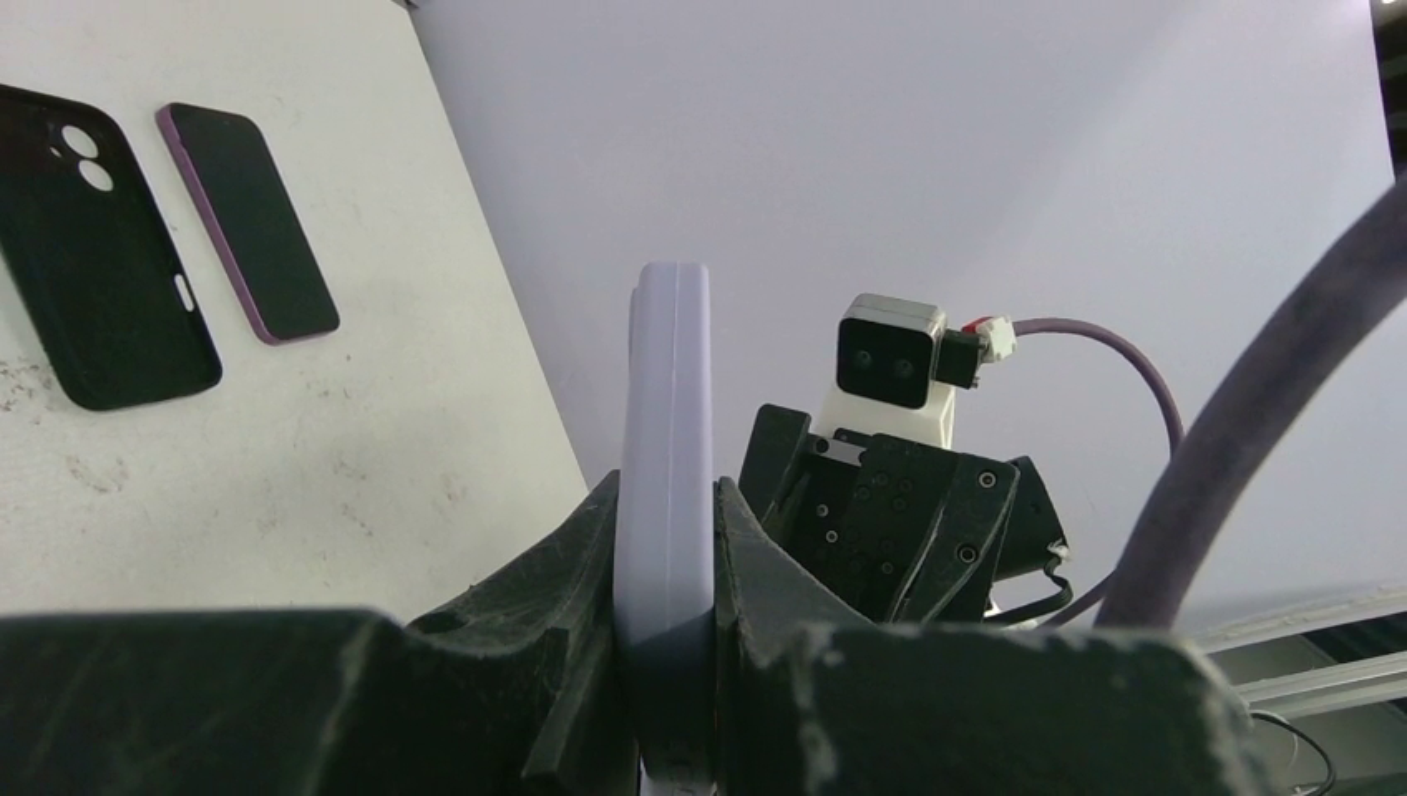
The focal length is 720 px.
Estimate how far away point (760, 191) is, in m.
0.80
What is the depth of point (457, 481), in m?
0.58
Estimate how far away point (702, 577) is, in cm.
8.9
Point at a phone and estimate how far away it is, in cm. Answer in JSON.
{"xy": [218, 145], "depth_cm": 43.2}
